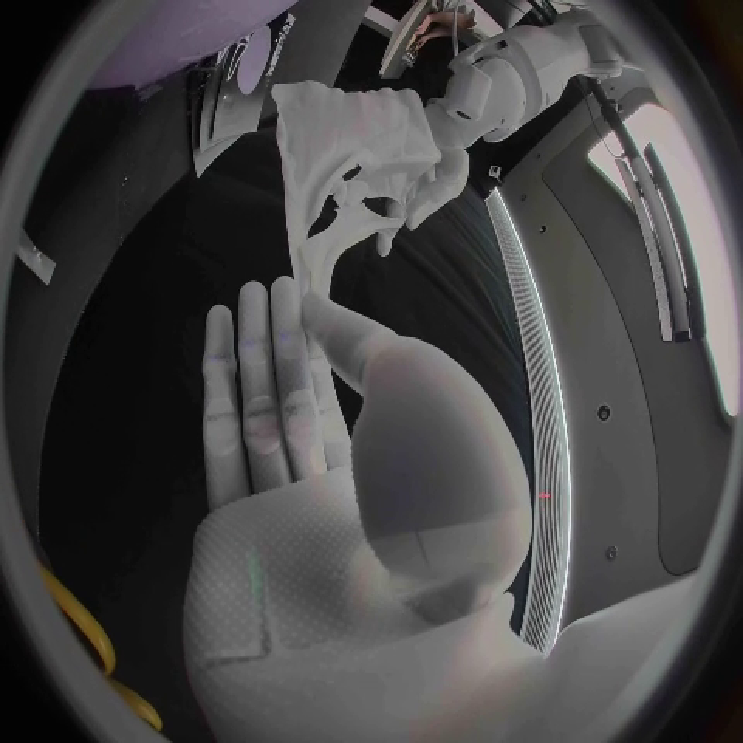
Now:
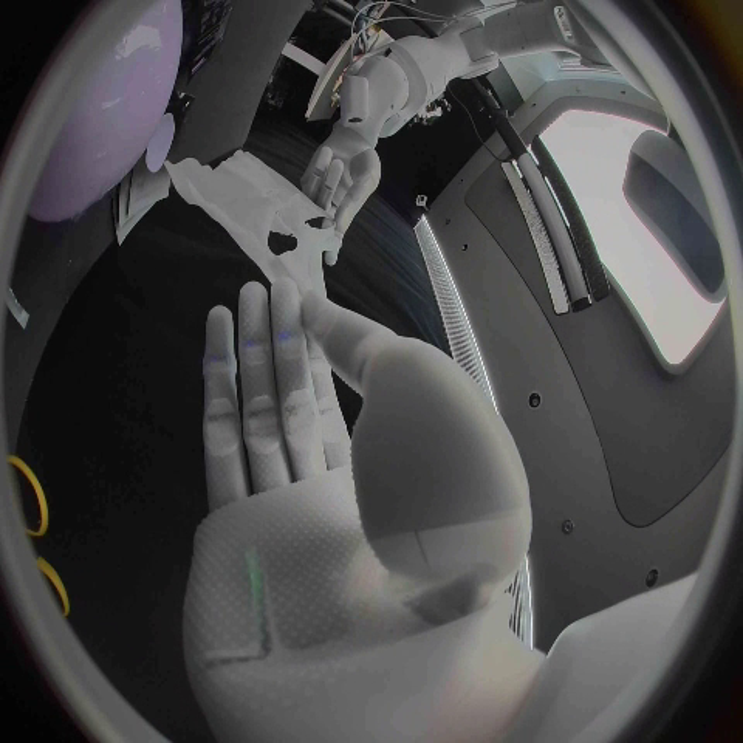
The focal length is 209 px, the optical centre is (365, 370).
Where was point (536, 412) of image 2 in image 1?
[603, 426]
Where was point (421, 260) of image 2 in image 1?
[495, 237]
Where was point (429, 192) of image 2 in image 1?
[503, 163]
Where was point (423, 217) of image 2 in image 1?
[496, 189]
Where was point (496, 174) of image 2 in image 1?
[578, 156]
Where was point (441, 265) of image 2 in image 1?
[517, 245]
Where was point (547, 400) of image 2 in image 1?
[615, 415]
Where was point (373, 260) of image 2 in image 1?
[452, 231]
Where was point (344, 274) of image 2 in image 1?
[426, 243]
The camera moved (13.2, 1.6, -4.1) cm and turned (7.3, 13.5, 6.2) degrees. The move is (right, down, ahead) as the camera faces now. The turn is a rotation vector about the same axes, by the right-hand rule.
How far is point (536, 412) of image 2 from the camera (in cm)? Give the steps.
Same point in image 1: (603, 426)
Lens distortion: too large to triangulate
Depth by eye ≈ 99.7 cm
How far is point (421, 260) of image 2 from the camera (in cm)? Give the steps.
Same point in image 1: (495, 237)
Lens distortion: too large to triangulate
Depth by eye ≈ 213.0 cm
